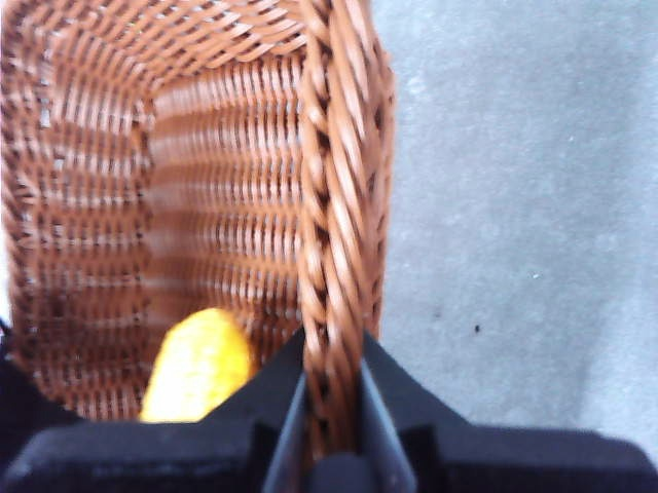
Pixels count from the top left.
* **the wicker basket at (196, 206) depth:** 21.5 cm
* **d(the wicker basket at (196, 206), the surface at (191, 464)):** 17.4 cm
* **the surface at (432, 222) range from camera:** 30.1 cm
* **depth at the surface at (191, 464):** 5.3 cm
* **the surface at (14, 351) camera range:** 20.1 cm
* **the surface at (525, 77) / the surface at (408, 391) distance:** 27.1 cm
* **farther item, the surface at (262, 308) vs the surface at (408, 391):** the surface at (262, 308)
* **the surface at (560, 280) depth estimate:** 26.1 cm
